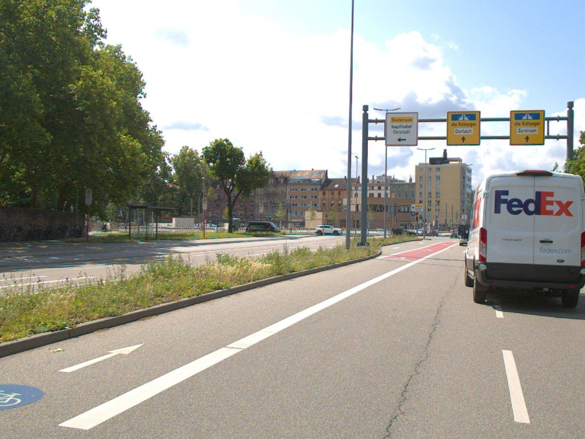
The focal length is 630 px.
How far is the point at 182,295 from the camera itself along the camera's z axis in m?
10.9

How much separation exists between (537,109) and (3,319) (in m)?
30.3

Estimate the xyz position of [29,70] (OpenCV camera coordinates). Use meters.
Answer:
(-13.45, -7.25, 32.54)

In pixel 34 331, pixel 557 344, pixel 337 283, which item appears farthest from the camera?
pixel 337 283

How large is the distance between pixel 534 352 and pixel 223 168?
68.0m

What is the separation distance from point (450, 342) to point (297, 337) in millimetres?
1969

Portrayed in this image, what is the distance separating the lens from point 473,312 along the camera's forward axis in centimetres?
1083

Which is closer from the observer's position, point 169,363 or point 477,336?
point 169,363

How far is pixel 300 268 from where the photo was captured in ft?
56.3

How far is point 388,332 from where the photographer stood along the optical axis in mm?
8552

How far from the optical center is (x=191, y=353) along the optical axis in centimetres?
689

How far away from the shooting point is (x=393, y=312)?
1050 cm

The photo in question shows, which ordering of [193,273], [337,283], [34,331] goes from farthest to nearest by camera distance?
[337,283], [193,273], [34,331]

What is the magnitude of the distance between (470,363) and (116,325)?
4530mm

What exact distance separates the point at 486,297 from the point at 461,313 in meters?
1.81

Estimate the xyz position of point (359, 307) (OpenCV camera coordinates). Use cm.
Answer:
(118, 147, 1094)

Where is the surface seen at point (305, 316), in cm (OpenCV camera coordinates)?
(20, 144, 984)

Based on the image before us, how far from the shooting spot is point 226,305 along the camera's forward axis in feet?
35.2

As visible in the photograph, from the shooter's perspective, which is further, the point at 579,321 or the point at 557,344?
the point at 579,321

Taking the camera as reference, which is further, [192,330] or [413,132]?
[413,132]

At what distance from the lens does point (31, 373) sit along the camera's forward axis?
592 centimetres

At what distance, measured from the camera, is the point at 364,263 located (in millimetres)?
22848

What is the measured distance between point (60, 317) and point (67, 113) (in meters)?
31.9
